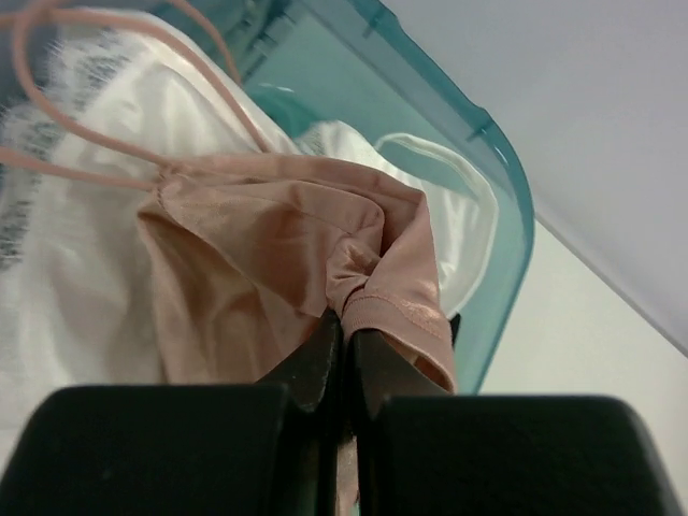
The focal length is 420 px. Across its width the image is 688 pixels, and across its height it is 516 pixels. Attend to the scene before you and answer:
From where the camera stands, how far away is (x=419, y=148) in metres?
0.299

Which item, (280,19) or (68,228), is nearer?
(68,228)

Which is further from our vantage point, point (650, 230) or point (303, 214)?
point (650, 230)

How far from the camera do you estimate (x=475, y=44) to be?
0.315 metres

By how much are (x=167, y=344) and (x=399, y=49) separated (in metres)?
0.244

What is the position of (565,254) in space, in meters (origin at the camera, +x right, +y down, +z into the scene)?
(0.221, -0.006, 0.429)

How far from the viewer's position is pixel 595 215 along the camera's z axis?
0.397 m

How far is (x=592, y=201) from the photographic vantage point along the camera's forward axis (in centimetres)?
38.4

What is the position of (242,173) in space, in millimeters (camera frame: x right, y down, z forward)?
(-41, -33, 161)

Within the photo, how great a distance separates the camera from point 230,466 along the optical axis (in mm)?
31

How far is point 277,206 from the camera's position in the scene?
0.511 ft

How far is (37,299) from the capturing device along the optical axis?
0.401 ft

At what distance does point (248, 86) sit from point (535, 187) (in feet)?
0.909

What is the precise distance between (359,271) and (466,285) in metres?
0.138

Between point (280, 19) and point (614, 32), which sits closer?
point (614, 32)

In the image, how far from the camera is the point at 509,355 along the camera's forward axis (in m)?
0.368

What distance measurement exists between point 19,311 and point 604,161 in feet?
1.284

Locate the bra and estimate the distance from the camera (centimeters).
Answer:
[269, 247], 15.5 centimeters
